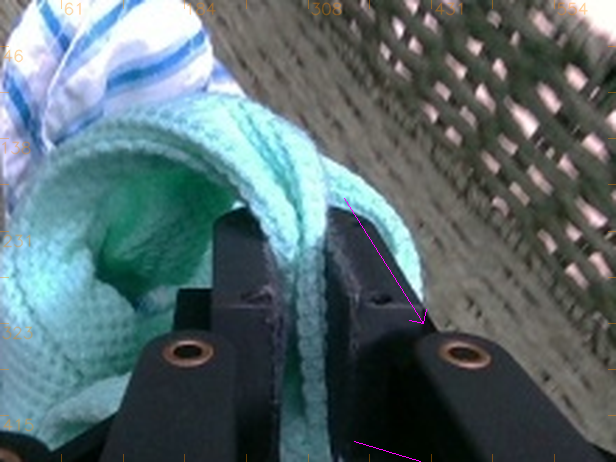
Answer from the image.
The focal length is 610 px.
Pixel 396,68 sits 19 centimetres from the camera.
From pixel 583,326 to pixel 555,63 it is 8 centimetres.
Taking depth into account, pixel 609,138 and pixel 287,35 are 10 centimetres apart.
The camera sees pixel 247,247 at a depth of 9 centimetres.
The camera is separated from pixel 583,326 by 19 centimetres.
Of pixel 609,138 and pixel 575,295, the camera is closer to pixel 609,138.
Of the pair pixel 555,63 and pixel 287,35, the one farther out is pixel 287,35.
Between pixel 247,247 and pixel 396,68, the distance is 11 centimetres.
